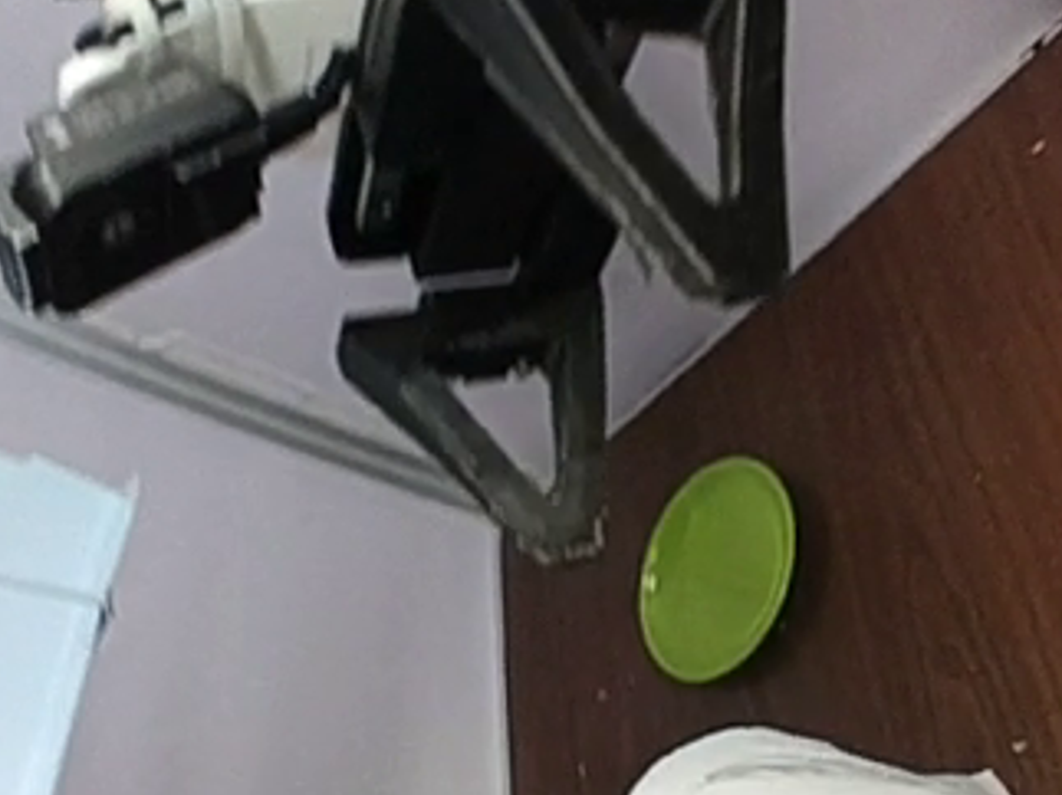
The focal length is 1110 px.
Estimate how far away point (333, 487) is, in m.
0.964
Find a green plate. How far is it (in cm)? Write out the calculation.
Location: (718, 573)
Edges: (685, 682), (748, 461)
Size in the image = √((748 - 685)² + (682 - 461)²) = 230 px
Actual size ≈ 15.3 cm
Depth = focal length × actual size / size in the image = 1110 × 15.3 / 230 = 73.8 cm
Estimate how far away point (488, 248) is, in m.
0.264
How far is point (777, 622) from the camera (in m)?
0.674
